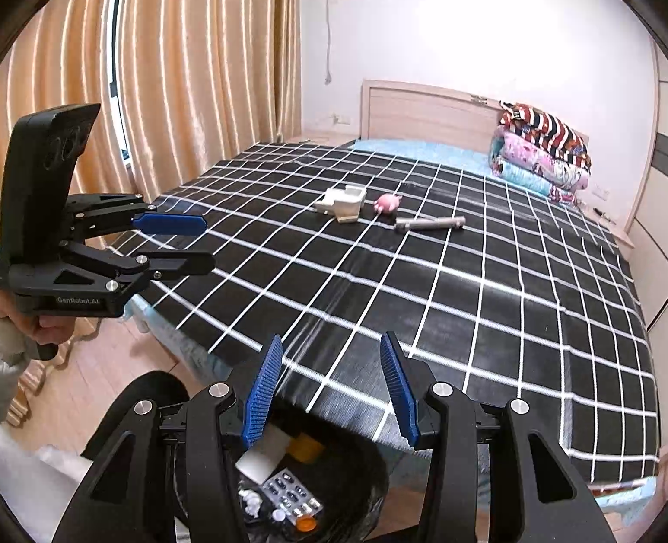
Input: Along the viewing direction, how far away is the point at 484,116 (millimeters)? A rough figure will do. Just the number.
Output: 1420
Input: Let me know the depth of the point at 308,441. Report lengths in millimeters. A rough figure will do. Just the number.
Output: 333
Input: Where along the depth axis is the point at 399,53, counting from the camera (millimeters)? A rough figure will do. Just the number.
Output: 1422
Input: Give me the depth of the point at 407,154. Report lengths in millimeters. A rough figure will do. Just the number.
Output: 1514
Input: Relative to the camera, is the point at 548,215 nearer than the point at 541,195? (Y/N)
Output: Y
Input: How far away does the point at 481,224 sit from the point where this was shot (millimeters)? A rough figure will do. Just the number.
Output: 324
